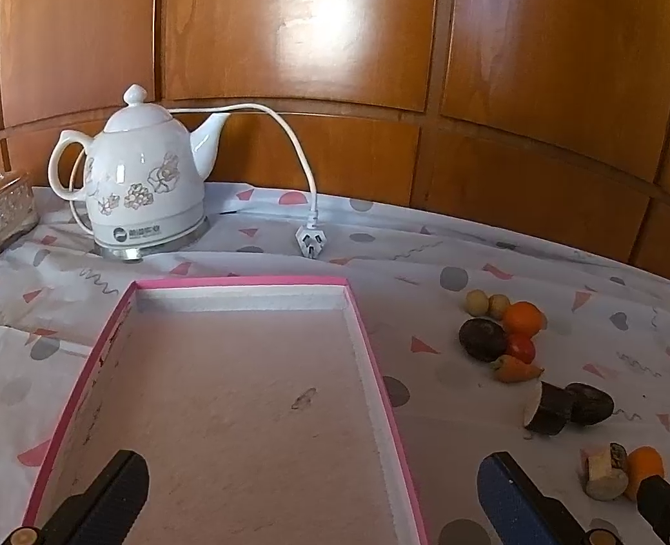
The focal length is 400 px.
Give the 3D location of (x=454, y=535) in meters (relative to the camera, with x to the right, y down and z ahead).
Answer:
(0.067, 0.137, 0.170)

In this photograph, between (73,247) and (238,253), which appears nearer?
(238,253)

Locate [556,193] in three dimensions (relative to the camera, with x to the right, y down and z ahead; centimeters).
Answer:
(32.5, -12.7, 51.2)

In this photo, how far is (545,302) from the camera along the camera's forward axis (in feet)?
1.317

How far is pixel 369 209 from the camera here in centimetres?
52.1

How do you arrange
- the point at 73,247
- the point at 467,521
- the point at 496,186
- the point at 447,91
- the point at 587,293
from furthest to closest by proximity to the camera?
the point at 496,186
the point at 447,91
the point at 73,247
the point at 587,293
the point at 467,521

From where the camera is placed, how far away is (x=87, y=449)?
18.8 cm

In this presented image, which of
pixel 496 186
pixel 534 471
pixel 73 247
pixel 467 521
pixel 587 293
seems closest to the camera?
pixel 467 521

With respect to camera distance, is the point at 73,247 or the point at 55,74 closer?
the point at 73,247

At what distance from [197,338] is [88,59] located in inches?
20.76

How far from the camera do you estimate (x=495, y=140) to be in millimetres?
497

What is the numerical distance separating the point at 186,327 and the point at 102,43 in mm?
504

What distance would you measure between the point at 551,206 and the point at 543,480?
0.432 m

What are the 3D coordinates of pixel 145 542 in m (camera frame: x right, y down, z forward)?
(-0.094, 0.130, 0.145)

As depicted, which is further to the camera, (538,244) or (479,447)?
(538,244)

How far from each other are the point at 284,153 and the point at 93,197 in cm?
26.2

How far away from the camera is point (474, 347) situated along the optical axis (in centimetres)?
30.9

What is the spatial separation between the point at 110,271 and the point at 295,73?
0.340 metres

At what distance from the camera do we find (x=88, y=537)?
0.057 m

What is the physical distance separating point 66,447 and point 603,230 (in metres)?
0.696

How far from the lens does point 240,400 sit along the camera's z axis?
0.792 ft

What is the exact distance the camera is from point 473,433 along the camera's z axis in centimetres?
24.0

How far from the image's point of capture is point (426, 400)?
263 mm
